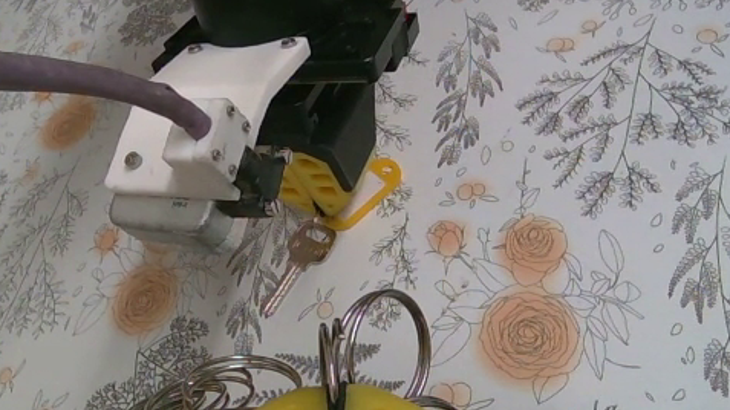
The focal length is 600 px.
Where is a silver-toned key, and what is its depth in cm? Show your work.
Pixel: (311, 244)
Edge pixels: (277, 309), (320, 223)
Apparent size = sqrt((320 - 277)^2 + (309 - 223)^2) = 96 px
True size: about 4.9 cm
Depth = focal length * true size / apparent size = 600 * 4.9 / 96 = 30.6 cm
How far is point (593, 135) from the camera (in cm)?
28.1
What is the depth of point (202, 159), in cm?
16.7
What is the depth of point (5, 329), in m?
0.340
